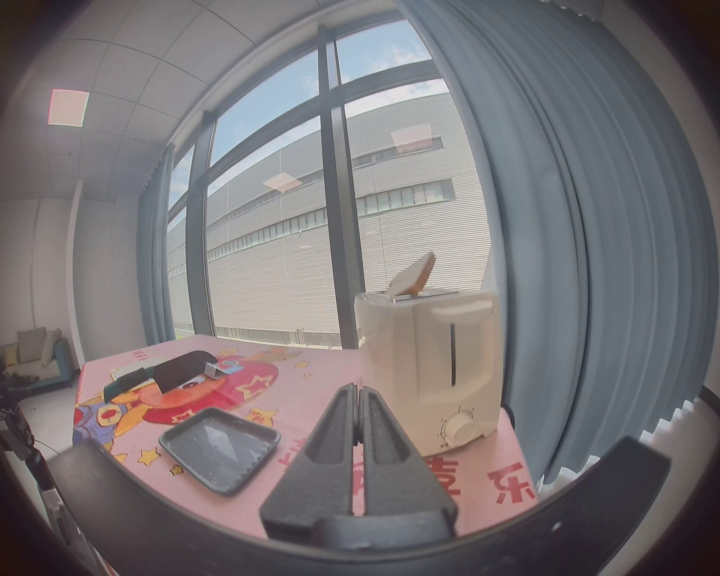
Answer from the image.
**Estimate depth: the surface at (x=200, y=284). (Unit: millimeters) Format: JSON**
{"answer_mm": 1404}

**Estimate depth: the surface at (x=192, y=325). (Unit: millimeters) Format: JSON**
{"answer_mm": 1341}

**Estimate depth: the surface at (x=314, y=210). (Unit: millimeters) Format: JSON**
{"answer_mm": 971}

